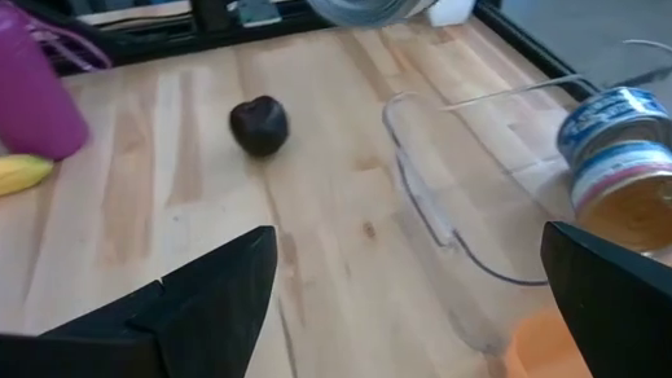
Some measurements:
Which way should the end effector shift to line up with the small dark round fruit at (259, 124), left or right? left
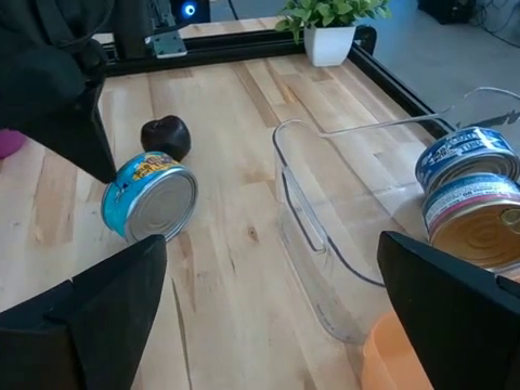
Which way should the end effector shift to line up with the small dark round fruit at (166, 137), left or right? left
